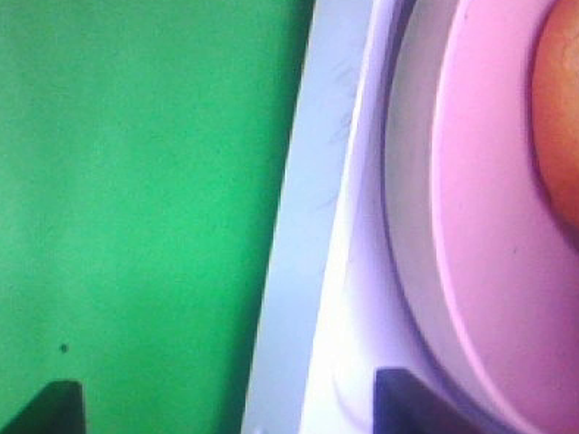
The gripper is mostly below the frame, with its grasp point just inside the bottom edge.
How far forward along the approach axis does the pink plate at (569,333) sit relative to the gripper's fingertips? roughly 13.7cm
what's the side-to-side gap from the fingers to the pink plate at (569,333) 13.0cm to the right
